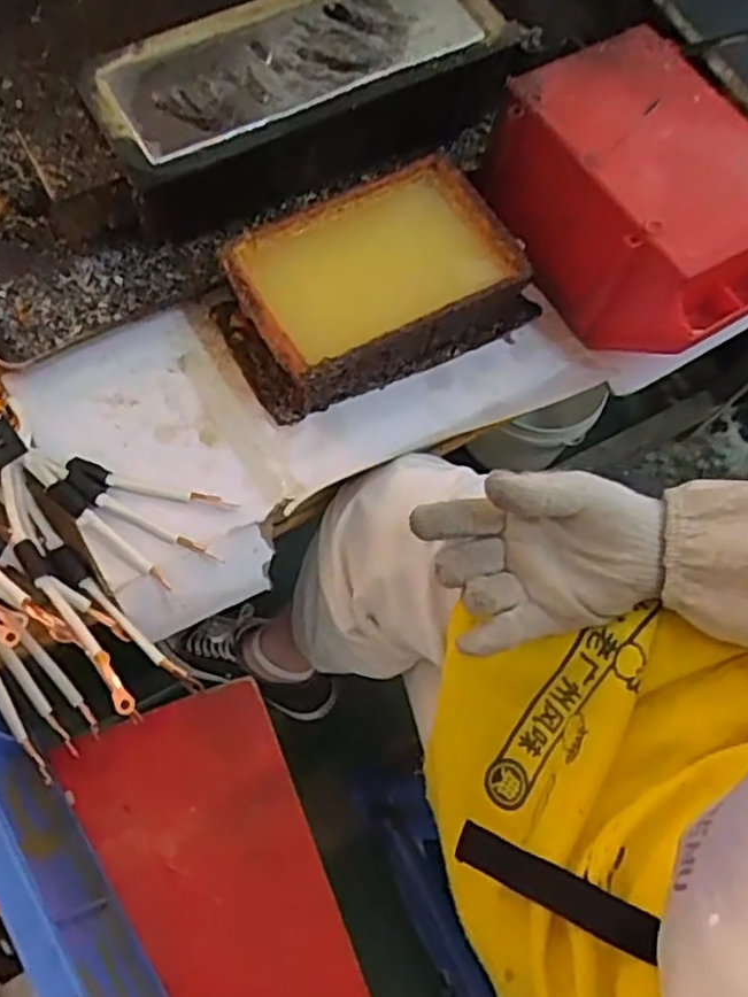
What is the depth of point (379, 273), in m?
0.572
